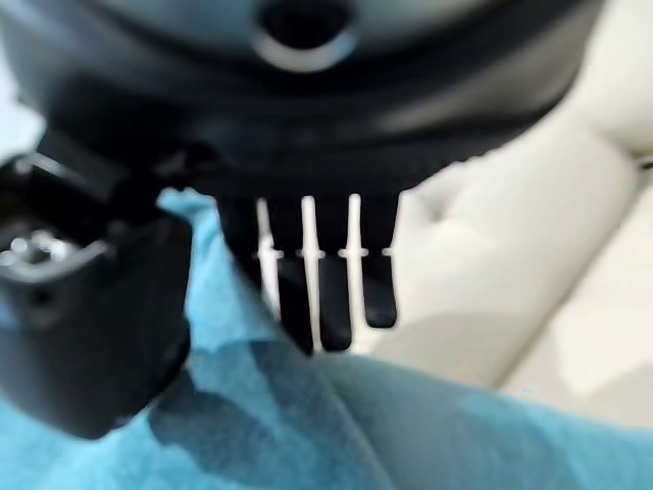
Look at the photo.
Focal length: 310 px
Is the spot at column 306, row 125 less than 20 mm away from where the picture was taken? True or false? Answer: False.
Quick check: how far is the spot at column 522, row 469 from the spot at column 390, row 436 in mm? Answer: 46 mm.
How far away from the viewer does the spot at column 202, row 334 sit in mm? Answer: 92 mm.
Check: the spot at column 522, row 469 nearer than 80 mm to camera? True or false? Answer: False.
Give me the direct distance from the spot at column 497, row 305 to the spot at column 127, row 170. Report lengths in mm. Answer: 350 mm.
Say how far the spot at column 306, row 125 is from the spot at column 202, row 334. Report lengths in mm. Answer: 69 mm.
